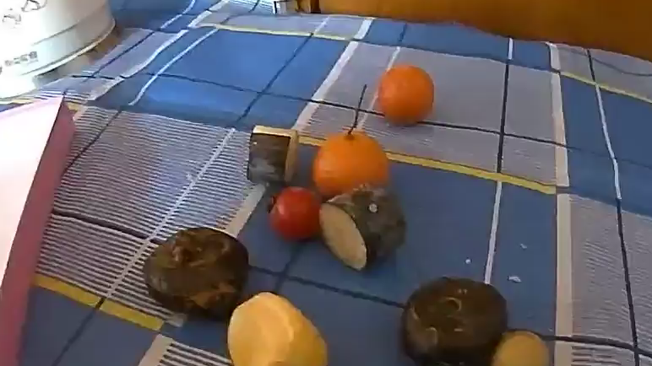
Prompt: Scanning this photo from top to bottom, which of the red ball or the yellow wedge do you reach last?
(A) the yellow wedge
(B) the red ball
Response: A

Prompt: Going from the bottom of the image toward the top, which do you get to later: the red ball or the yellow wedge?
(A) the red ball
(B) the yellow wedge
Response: A

